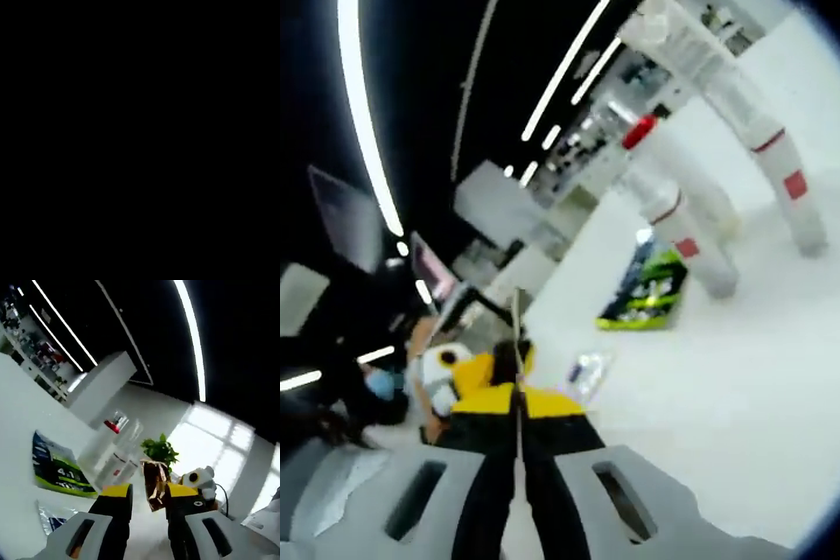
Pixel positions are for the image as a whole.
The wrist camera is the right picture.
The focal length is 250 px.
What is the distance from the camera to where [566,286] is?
1.713ft

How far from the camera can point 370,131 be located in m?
1.424

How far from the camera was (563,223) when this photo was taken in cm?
386.7

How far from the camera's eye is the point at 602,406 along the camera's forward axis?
0.194m

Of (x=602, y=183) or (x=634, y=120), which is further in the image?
(x=602, y=183)

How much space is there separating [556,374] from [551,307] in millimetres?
222

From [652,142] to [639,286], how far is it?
0.517 ft

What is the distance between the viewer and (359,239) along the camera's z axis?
75.6cm

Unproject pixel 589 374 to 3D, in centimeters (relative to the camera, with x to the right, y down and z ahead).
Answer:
(3.3, 9.7, 24.6)

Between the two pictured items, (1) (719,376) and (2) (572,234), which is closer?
(1) (719,376)

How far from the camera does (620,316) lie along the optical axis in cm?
26.7

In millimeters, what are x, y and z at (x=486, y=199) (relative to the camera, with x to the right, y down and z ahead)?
(-1341, -1543, 4359)

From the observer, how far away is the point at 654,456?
118 mm

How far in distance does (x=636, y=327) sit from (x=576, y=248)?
459 mm

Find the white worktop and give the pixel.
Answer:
[759, 374]

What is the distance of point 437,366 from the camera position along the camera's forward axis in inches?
9.92

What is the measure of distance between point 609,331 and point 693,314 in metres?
0.111

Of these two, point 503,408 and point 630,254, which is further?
point 630,254
